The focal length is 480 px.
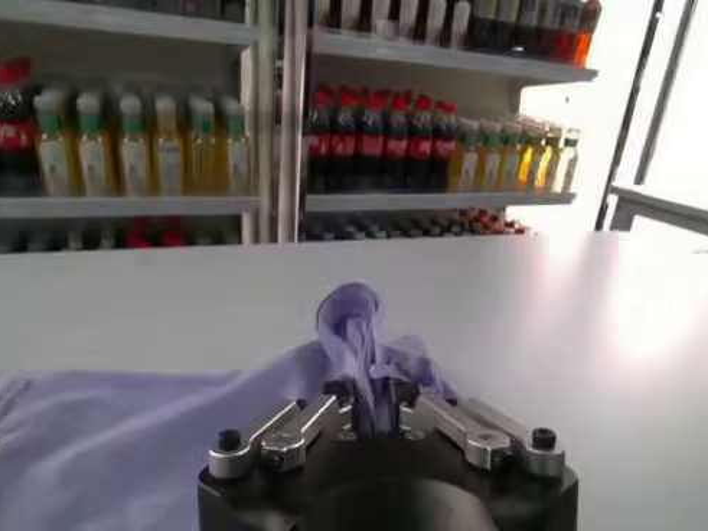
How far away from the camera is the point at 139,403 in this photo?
287mm

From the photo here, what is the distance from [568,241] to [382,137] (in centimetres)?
58.3

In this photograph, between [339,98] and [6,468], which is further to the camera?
[339,98]

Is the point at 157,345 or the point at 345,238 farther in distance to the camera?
the point at 345,238

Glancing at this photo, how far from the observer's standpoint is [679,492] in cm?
27.9

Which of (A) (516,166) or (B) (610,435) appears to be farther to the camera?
(A) (516,166)

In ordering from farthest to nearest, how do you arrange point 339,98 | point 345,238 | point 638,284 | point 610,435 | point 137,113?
point 345,238
point 339,98
point 137,113
point 638,284
point 610,435

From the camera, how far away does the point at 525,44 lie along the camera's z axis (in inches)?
51.10

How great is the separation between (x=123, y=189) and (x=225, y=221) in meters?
0.33

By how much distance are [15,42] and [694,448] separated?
1.42 metres

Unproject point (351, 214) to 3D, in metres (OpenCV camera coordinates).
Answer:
(-0.010, -0.153, 1.433)

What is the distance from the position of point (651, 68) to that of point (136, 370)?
2.82 metres

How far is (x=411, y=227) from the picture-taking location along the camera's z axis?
1.47 meters

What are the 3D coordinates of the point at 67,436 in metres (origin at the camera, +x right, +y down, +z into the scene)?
(-0.160, 0.095, 0.257)

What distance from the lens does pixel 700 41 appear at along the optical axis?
7.925 ft

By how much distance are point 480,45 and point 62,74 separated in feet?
3.44

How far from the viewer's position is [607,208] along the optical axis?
1.40 meters

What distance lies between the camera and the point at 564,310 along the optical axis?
1.638 feet

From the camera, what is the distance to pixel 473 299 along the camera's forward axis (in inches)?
19.75

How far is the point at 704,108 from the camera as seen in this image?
8.493 ft

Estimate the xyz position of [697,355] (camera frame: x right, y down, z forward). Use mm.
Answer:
(315, 83, 440)

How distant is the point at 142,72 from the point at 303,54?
0.53 m

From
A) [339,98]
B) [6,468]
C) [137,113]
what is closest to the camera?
[6,468]
